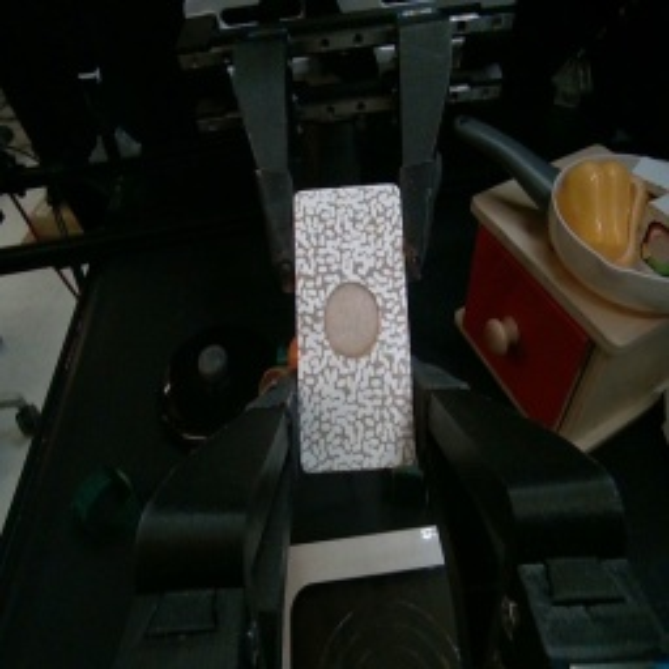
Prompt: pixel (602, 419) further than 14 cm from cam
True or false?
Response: True

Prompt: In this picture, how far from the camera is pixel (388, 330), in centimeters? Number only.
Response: 12.9

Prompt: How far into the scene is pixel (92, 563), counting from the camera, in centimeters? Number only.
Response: 29.9

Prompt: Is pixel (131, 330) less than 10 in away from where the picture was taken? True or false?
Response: False

